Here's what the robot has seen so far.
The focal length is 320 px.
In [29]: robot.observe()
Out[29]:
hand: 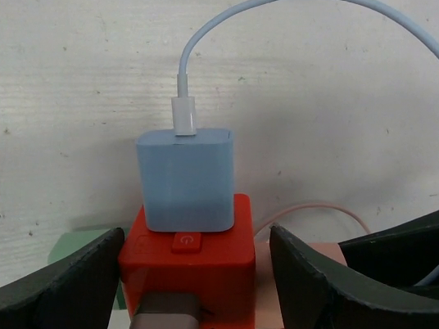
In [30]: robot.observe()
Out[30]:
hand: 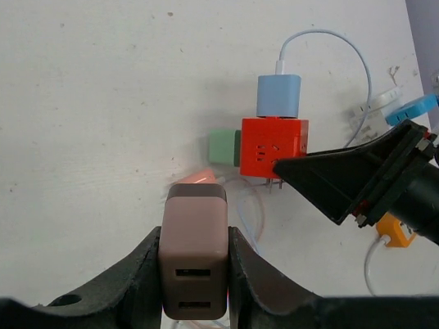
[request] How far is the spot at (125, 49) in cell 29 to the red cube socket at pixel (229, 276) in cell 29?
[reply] My estimate is 13.9 centimetres.
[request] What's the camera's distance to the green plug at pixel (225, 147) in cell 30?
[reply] 36.7 centimetres.
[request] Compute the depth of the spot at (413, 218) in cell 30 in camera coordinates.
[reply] Looks like 27.2 centimetres.
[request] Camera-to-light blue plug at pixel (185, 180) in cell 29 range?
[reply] It's about 13.6 centimetres away.
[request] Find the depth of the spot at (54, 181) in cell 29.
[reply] It's about 18.0 centimetres away.
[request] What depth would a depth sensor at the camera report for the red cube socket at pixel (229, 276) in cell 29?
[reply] Roughly 12.8 centimetres.
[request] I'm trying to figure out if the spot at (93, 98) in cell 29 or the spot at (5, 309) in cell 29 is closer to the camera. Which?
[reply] The spot at (5, 309) in cell 29 is in front.
